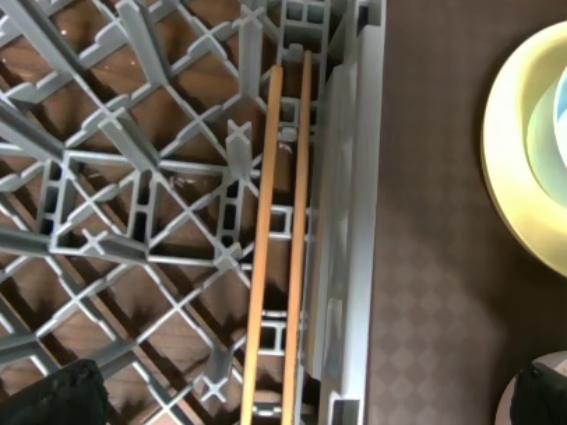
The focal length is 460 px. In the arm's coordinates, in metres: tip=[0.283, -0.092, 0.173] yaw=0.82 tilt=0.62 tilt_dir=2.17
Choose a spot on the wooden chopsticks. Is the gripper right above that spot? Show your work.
Wooden chopsticks: pixel (298, 255)
Where the gripper would land: (257, 330)
Error right in the picture ≈ 0.022 m
Error up in the picture ≈ 0.042 m
Picture right, in the arm's axes = (cos(yaw), sin(yaw)) = (cos(0.82), sin(0.82)) = (0.682, 0.731)
Picture up, in the arm's axes = (-sin(yaw), cos(yaw)) = (-0.731, 0.682)
Move = error right × picture right + error up × picture up = 0.022 × (0.682, 0.731) + 0.042 × (-0.731, 0.682) = (-0.016, 0.045) m
Target = tip + move = (0.283, -0.092) + (-0.016, 0.045) = (0.267, -0.047) m
Length of the move = √((-0.016)² + 0.045²) = 0.048 m
Lined up (within 0.02 m)? 0.048 ≥ 0.02, so no
